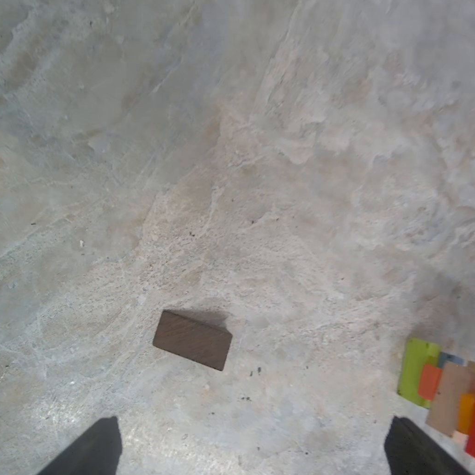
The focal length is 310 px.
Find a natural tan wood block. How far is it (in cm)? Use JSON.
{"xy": [459, 380], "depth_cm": 28.0}
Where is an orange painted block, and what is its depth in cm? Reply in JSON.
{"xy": [431, 374], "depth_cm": 30.2}
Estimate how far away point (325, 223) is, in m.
0.32
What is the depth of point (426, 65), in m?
0.37
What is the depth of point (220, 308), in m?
0.28
